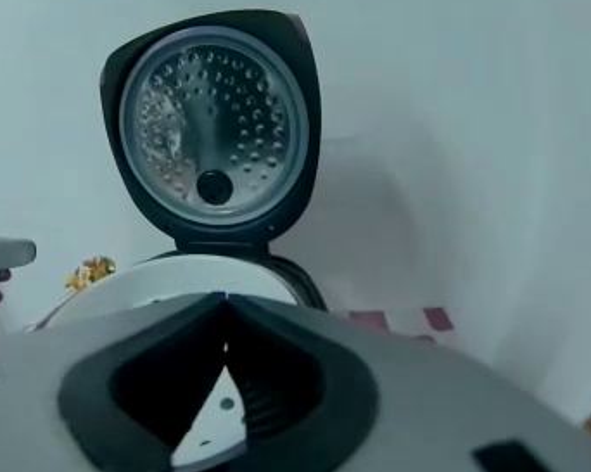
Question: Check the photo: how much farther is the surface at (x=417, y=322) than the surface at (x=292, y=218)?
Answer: Depth difference is 16.5 cm.

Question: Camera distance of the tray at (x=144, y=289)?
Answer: Approximately 29.3 cm.

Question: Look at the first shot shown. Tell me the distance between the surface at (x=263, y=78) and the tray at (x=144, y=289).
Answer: Roughly 28.5 cm in a straight line.

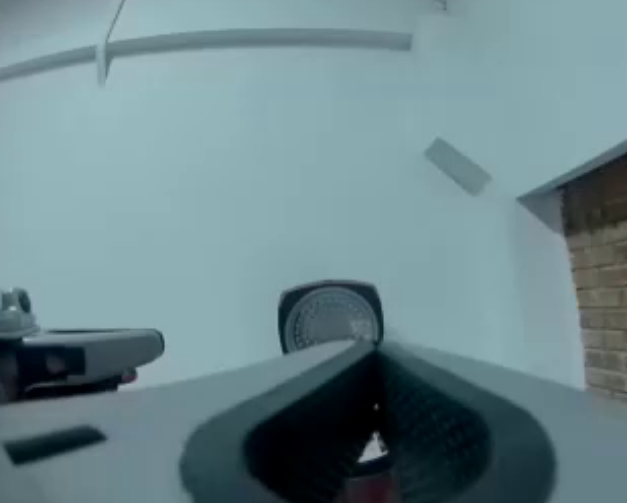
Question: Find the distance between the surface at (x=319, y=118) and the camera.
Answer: About 98.2 cm from the camera.

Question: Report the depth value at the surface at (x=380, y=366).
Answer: 10.8 cm or so.

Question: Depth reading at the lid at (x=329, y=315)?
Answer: Estimated at 78.2 cm.

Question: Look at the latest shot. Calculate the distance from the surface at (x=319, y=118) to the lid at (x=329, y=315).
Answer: Estimated: 64.2 cm.

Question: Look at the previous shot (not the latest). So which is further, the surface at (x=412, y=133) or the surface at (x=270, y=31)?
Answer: The surface at (x=412, y=133), by depth.

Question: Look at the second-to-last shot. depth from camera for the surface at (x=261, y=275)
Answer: It's about 28.4 cm away.

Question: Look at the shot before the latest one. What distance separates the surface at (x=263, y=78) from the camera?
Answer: The camera is 23.0 cm from the surface at (x=263, y=78).

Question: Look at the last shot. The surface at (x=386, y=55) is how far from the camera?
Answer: Approximately 100.9 cm.

